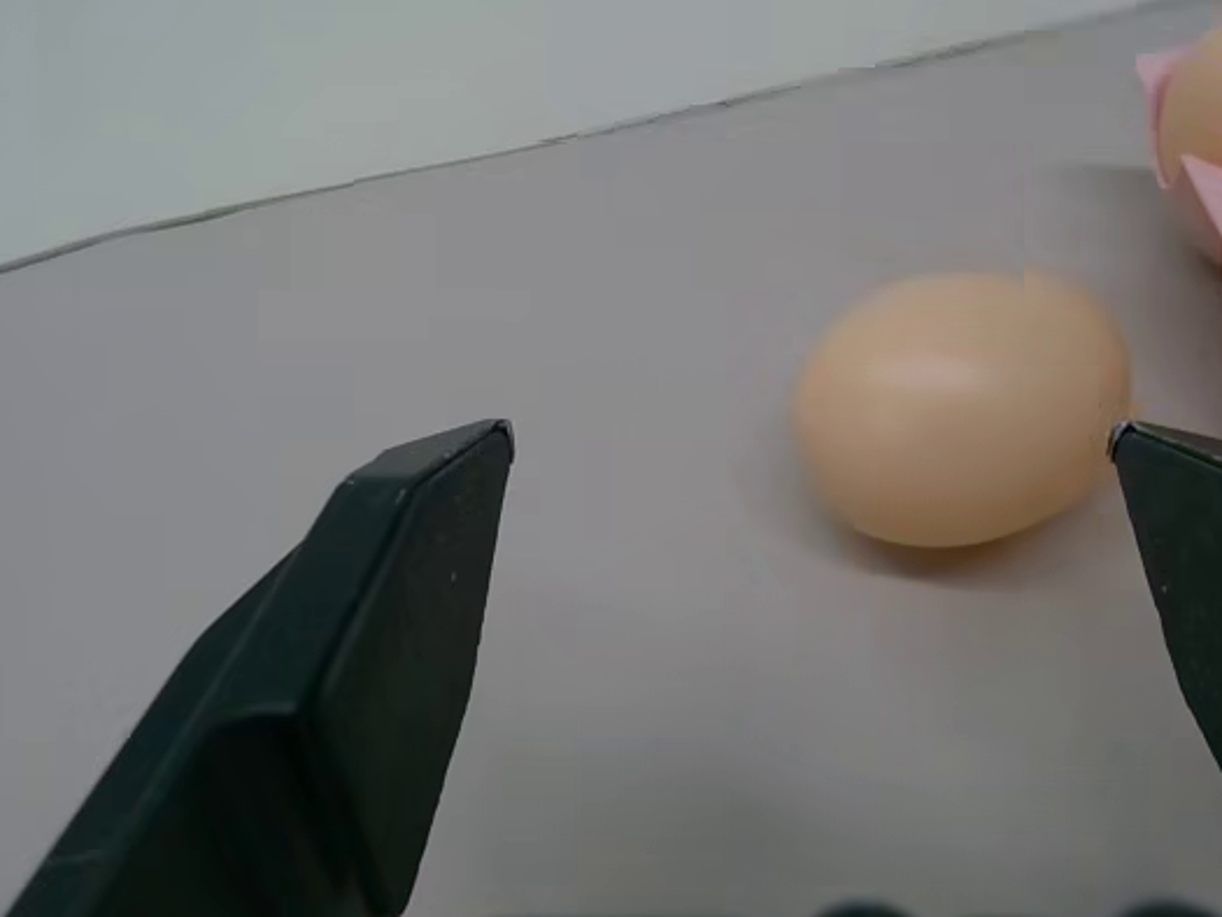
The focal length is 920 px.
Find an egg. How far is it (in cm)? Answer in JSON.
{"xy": [957, 410], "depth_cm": 11.1}
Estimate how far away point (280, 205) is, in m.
0.213
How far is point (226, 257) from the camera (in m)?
0.201
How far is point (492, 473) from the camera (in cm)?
9.5
